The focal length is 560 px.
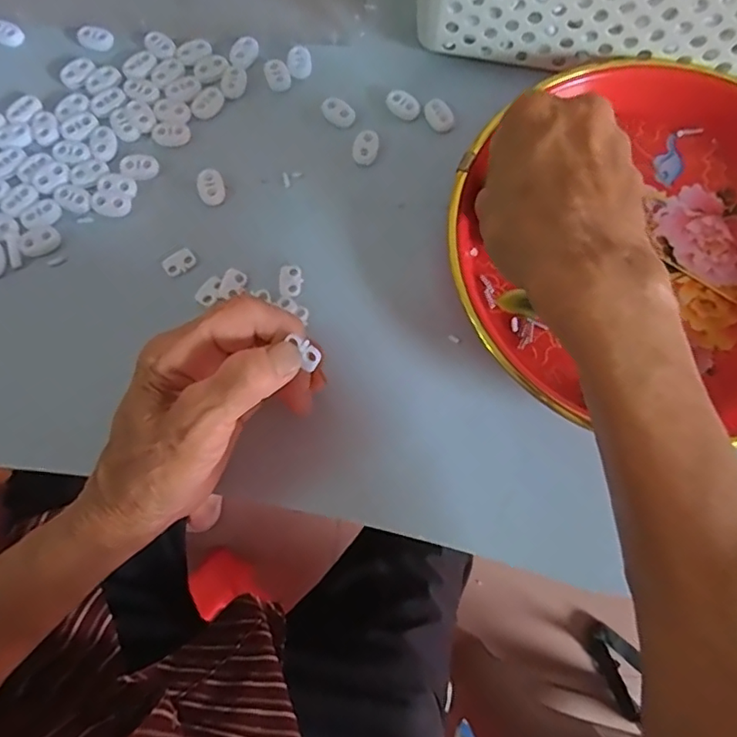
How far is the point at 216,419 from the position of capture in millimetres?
231

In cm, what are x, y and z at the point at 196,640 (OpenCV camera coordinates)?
(-13.3, 20.9, 43.6)

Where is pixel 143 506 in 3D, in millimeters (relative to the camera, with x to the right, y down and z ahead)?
(-95, 58, 238)

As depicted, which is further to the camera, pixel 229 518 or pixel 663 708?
pixel 229 518

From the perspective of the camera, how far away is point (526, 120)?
23.6 cm

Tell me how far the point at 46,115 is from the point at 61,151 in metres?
0.030

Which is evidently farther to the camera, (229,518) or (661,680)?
(229,518)

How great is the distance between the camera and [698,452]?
0.191 meters

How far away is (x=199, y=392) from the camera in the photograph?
23.4 centimetres

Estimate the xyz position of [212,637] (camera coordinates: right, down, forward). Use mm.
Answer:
(-120, 207, 435)

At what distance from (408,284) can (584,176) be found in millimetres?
119

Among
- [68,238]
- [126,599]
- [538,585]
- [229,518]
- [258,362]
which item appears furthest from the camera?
[229,518]

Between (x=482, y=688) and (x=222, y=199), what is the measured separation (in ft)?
2.528

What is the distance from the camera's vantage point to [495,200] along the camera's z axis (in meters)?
0.237

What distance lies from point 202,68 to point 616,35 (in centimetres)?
24.6

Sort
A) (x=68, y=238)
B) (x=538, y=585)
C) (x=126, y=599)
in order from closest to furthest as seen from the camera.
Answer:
(x=68, y=238) < (x=126, y=599) < (x=538, y=585)

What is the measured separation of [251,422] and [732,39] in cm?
33.1

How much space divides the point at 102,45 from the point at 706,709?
45.5 cm

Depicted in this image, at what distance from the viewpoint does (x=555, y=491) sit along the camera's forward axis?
0.286 metres

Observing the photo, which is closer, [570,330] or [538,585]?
[570,330]

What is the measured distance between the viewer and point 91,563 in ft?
0.843

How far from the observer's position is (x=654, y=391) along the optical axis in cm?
19.7

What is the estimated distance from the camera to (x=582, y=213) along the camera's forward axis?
21.8cm
